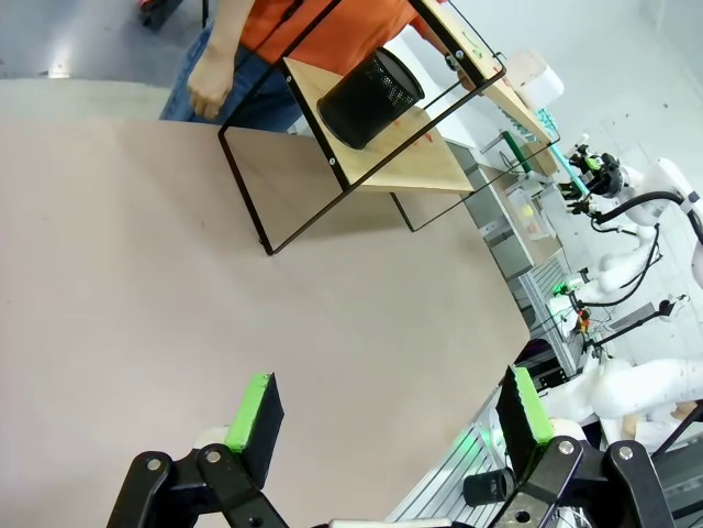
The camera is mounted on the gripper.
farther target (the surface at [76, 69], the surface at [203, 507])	the surface at [76, 69]
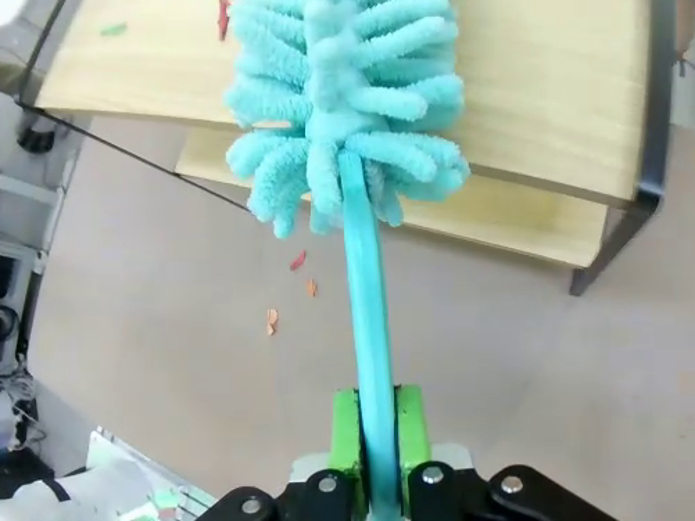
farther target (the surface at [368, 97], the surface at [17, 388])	the surface at [17, 388]
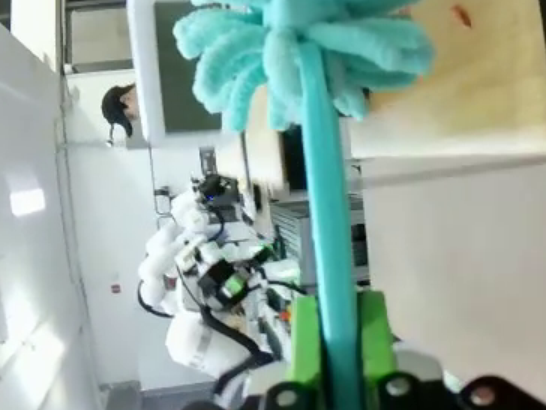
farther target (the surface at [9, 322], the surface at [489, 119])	the surface at [9, 322]
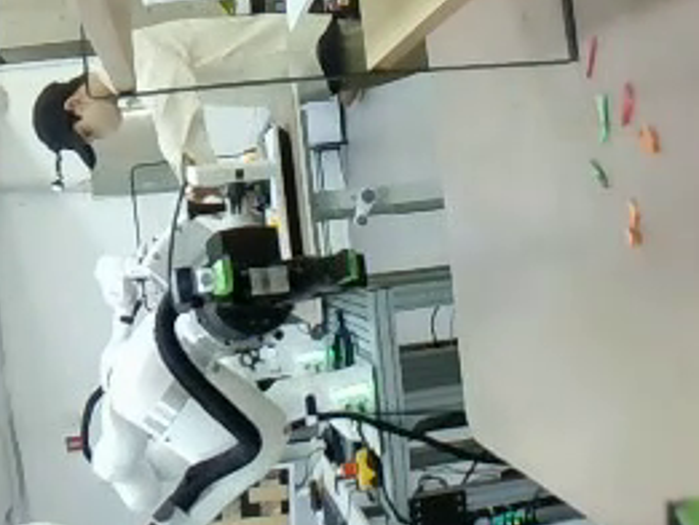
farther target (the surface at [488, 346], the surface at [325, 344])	the surface at [325, 344]
